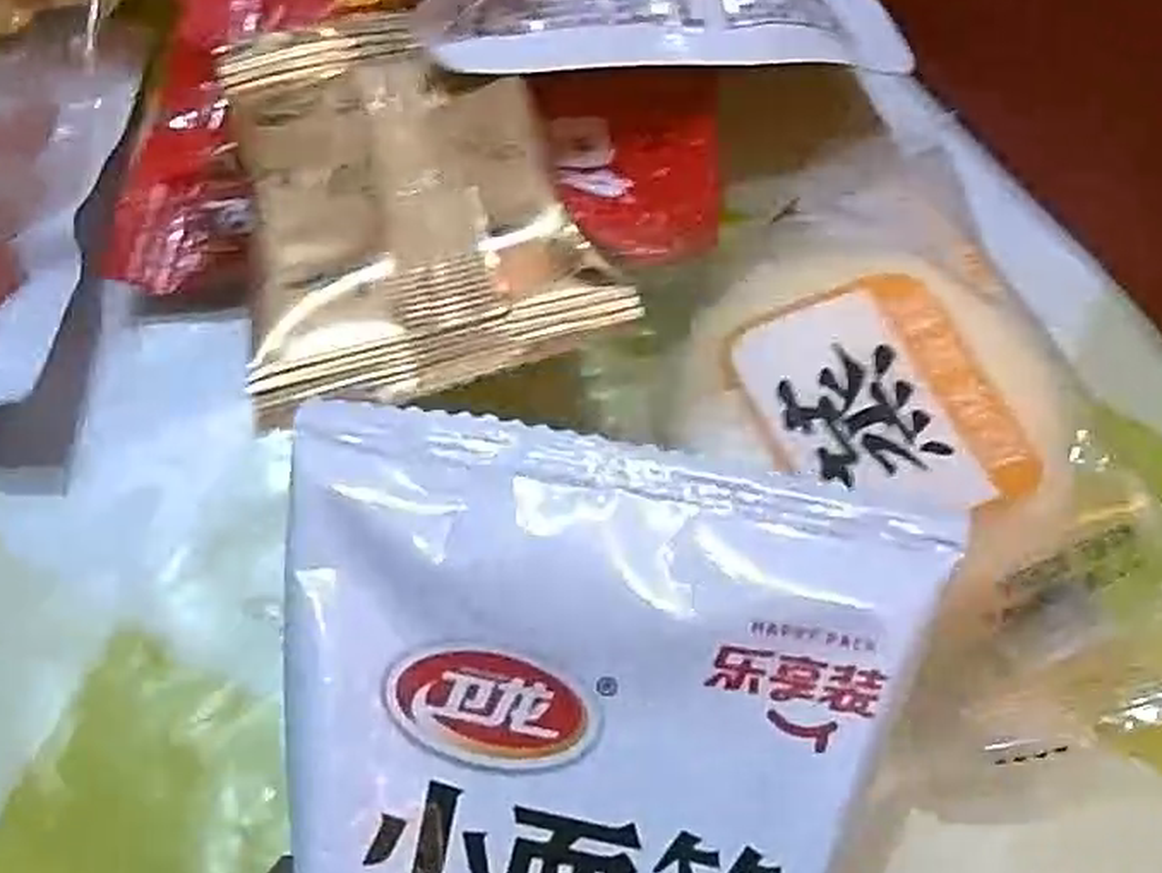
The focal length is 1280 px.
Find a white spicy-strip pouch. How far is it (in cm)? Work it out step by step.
Pixel: (597, 690)
Endpoints: (292, 819), (834, 847)
Apparent span = √((834 - 292)² + (847 - 819)²) = 543 px
Real span ≈ 4.8 cm
Depth = focal length · real span / apparent span = 1280 · 4.8 / 543 = 11.3 cm
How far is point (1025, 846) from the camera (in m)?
0.165
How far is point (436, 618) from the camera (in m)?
0.112
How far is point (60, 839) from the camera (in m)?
0.162
